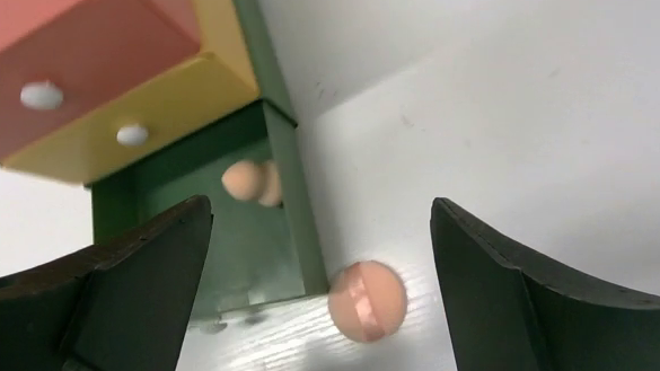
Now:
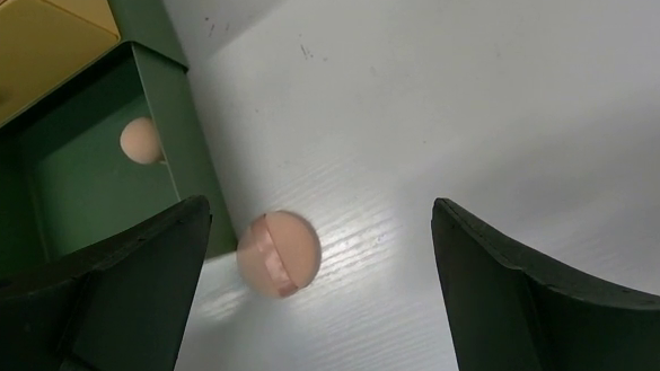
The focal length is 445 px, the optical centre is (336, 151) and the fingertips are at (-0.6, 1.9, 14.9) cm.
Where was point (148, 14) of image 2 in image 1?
[272, 76]
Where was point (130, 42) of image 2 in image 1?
[263, 99]
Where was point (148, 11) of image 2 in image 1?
[272, 74]
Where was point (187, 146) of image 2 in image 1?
[296, 192]
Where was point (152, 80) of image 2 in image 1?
[275, 133]
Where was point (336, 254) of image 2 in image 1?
[422, 306]
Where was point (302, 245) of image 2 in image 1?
[391, 294]
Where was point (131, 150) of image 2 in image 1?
[232, 188]
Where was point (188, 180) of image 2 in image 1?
[297, 224]
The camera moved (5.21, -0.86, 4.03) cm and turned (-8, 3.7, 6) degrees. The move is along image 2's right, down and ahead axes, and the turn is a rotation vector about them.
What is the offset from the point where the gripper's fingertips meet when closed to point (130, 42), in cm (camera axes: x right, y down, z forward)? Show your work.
Same point in image 1: (263, 99)
Lens distortion: small
Without the rotation = (263, 99) rotated by (8, -3.7, -6) degrees = (222, 43)
Disparity in x = 222 - 130 = 92 px
Pixels from centre = 222 - 336 = -114 px
Depth = (focal length × move right - pixels from centre × move ahead) / disparity = (445 × 5.21 - (-114) × 4.03) / 92 = (2318.45 - (-459.42)) / 92 = 2777.87 / 92 = 30.2 cm
Right of the camera ≈ -14.1 cm
Down from the camera ≈ -7.5 cm
Offset = (right, down, depth) - fingertips = (-14.1, -7.5, 30.2) - (-0.6, 1.9, 14.9) = (-13.5, -9.4, 15.3) cm
Is that point where the fingertips would close? no
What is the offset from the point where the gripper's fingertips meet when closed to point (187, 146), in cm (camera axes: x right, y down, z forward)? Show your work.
Same point in image 1: (296, 192)
Lens distortion: small
Without the rotation = (296, 192) rotated by (8, -3.7, -6) degrees = (268, 135)
Disparity in x = 268 - 187 = 81 px
Pixels from centre = 268 - 336 = -68 px
Depth = (focal length × move right - pixels from centre × move ahead) / disparity = (445 × 5.21 - (-68) × 4.03) / 81 = (2318.45 - (-274.04)) / 81 = 2592.49 / 81 = 32.0 cm
Right of the camera = (x - centre x) × depth / focal length = (187 - 336) × 32.0 / 445 = -10.7 cm
Down from the camera = (y - centre y) × depth / focal length = (146 - 151) × 32.0 / 445 = -0.4 cm
Offset = (right, down, depth) - fingertips = (-10.7, -0.4, 32.0) - (-0.6, 1.9, 14.9) = (-10.1, -2.3, 17.1) cm
Is that point where the fingertips would close? no
